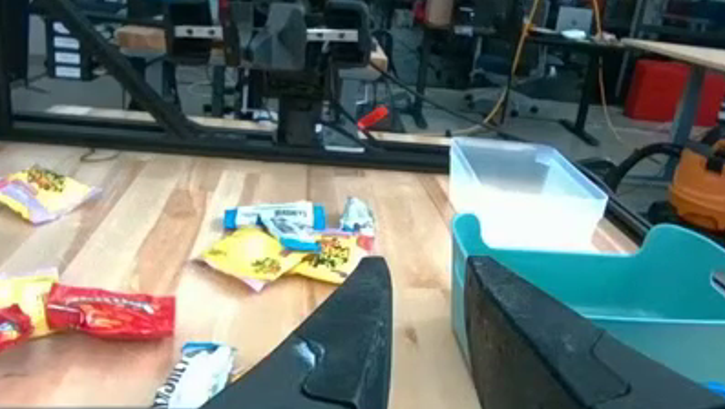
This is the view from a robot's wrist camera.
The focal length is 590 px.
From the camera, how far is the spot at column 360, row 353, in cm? approx. 7 centimetres
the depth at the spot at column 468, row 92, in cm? approx. 456 centimetres
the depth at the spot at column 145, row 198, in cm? approx. 60 centimetres
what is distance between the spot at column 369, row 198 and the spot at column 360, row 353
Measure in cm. approx. 60 centimetres
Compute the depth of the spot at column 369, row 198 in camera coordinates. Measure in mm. approx. 673 millimetres
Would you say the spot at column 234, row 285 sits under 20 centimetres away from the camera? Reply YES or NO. NO
